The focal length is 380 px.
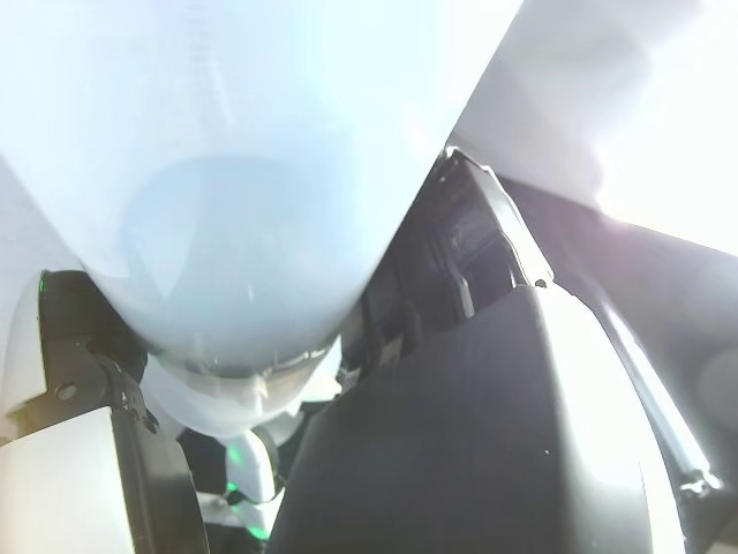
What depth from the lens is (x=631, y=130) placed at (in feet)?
1.08

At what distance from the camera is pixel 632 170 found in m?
0.35

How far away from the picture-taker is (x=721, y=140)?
12.00 inches

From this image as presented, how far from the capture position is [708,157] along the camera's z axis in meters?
0.32

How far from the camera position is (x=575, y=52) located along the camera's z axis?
0.31 meters

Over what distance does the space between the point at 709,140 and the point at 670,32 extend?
0.09m

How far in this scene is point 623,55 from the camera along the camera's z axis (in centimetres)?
29.6

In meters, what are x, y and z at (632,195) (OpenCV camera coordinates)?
(0.228, -0.095, 0.364)

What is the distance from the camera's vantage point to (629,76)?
304 millimetres

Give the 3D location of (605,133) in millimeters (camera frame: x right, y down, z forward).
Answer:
(189, -144, 338)

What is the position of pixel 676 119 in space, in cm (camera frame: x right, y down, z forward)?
(23.2, -14.5, 30.9)

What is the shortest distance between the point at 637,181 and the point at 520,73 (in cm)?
14.8

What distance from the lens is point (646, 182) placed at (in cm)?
35.1

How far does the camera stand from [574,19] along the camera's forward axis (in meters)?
0.29
